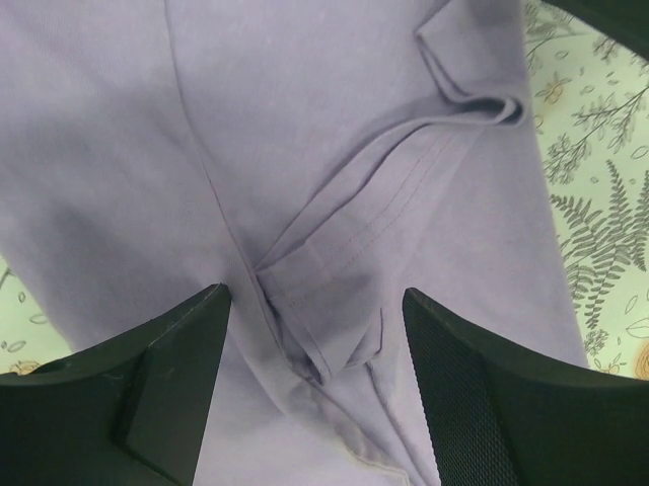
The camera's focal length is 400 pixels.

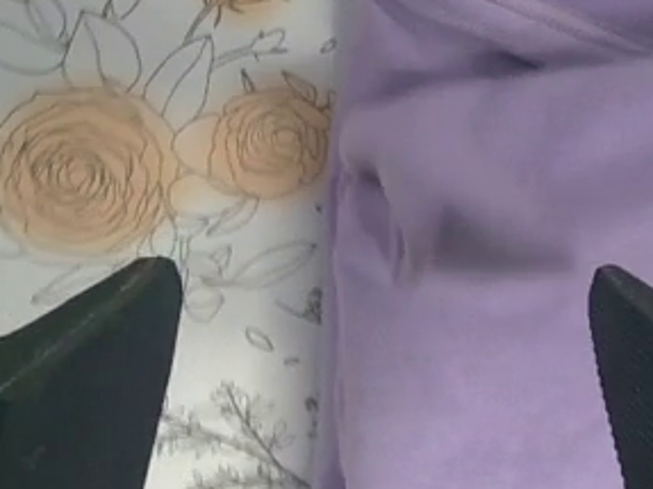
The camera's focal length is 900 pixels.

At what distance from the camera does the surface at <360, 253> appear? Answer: 7.5 inches
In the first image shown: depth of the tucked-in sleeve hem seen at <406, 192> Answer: 6.6 inches
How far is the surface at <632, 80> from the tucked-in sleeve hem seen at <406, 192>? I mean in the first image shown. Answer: 5.3 inches
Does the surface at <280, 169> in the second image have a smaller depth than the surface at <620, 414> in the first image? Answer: no
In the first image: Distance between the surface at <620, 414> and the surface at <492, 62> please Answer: 6.1 inches
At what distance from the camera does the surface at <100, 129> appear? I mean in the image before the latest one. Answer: 5.3 inches
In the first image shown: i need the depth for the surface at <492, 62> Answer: 6.4 inches
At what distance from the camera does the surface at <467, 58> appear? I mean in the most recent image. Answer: 7.5 inches
